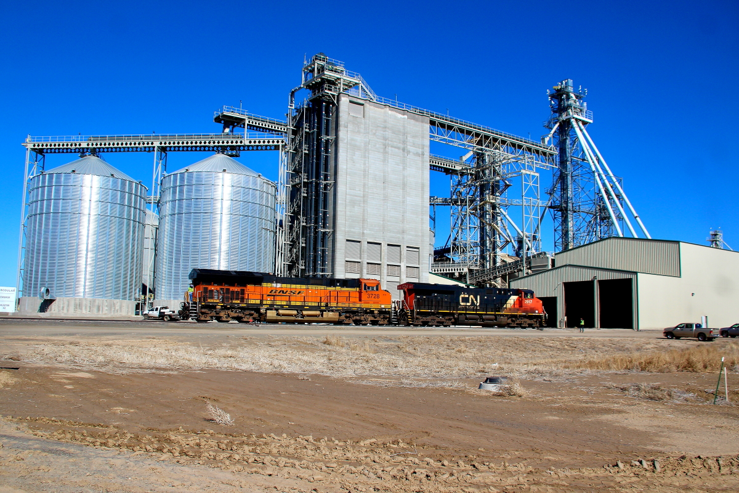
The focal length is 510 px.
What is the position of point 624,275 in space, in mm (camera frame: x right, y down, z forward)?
(22363, 2563, 45094)

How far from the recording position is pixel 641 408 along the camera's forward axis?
435 inches

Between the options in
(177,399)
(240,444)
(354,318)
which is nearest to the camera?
(240,444)

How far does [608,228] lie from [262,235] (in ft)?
140

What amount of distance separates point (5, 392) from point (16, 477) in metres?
5.76

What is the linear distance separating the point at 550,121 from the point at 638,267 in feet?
94.4

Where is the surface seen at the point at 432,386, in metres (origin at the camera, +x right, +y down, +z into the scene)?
(1.63, 3.64, 13.43)

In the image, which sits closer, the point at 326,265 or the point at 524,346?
the point at 524,346

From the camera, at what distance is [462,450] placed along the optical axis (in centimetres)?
725

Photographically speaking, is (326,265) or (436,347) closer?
(436,347)

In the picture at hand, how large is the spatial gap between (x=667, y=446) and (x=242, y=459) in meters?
6.37

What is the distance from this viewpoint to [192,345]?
20.5 metres

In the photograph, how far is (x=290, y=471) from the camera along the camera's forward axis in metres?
6.07

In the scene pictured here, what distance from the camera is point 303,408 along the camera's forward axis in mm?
9633

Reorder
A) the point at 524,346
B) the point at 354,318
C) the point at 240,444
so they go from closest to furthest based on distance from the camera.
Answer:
the point at 240,444 → the point at 524,346 → the point at 354,318

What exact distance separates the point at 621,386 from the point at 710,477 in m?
8.31

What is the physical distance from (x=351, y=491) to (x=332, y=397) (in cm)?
555

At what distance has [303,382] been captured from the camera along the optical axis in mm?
13086

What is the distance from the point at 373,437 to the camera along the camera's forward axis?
25.4 feet

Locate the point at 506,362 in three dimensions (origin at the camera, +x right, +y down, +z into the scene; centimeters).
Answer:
(560, 472, 2103)

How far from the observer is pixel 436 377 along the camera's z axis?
15461 millimetres

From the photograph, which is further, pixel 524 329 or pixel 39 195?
pixel 39 195

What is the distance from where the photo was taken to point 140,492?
5160 millimetres
